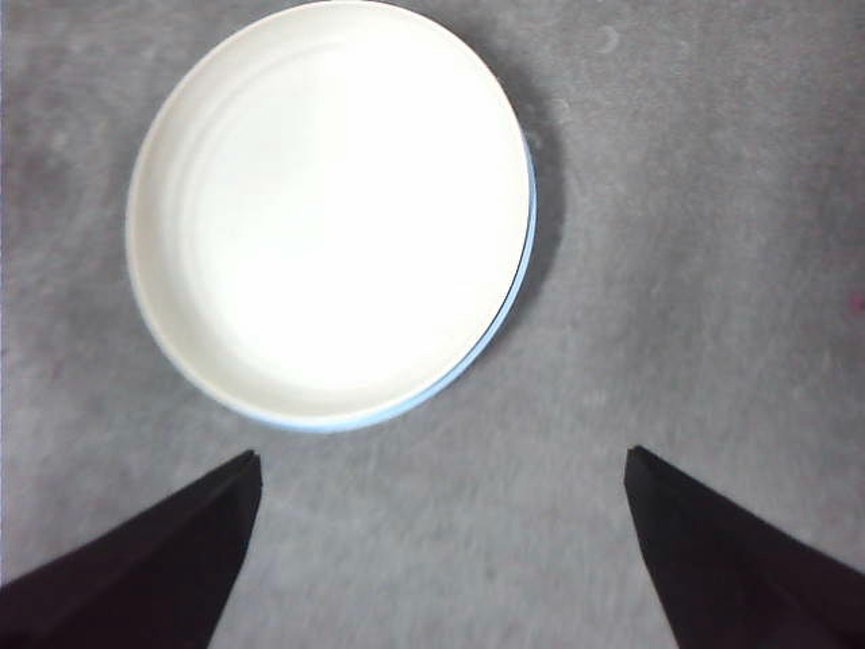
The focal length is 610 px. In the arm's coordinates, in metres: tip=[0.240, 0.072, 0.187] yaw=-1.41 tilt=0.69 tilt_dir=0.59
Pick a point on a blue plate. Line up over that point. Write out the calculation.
Blue plate: at (519, 279)
Where the gripper would land: (559, 475)
Error right in the image: about -0.010 m
Error up in the image: about 0.084 m
Image right, in the arm's axes = (cos(yaw), sin(yaw)) = (cos(-1.41), sin(-1.41)) = (0.160, -0.987)
Image up, in the arm's axes = (-sin(yaw), cos(yaw)) = (0.987, 0.160)
Move = error right * image right + error up * image up = -0.010 * (0.160, -0.987) + 0.084 * (0.987, 0.160) = (0.081, 0.023) m
Target = tip + move = (0.240, 0.072) + (0.081, 0.023) = (0.321, 0.095) m
Distance to move = sqrt(0.081^2 + 0.023^2) = 0.084 m
Lined up before moving (within 0.02 m)? 0.084 >= 0.02, so no
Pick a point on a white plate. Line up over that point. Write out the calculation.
White plate: at (326, 218)
Where the gripper would land: (559, 475)
Error right in the image: about -0.113 m
Error up in the image: about 0.130 m
Image right, in the arm's axes = (cos(yaw), sin(yaw)) = (cos(-1.41), sin(-1.41)) = (0.160, -0.987)
Image up, in the arm's axes = (-sin(yaw), cos(yaw)) = (0.987, 0.160)
Move = error right * image right + error up * image up = -0.113 * (0.160, -0.987) + 0.130 * (0.987, 0.160) = (0.110, 0.132) m
Target = tip + move = (0.240, 0.072) + (0.110, 0.132) = (0.350, 0.204) m
Distance to move = sqrt(0.110^2 + 0.132^2) = 0.172 m
Lined up before moving (within 0.02 m)? 0.172 >= 0.02, so no
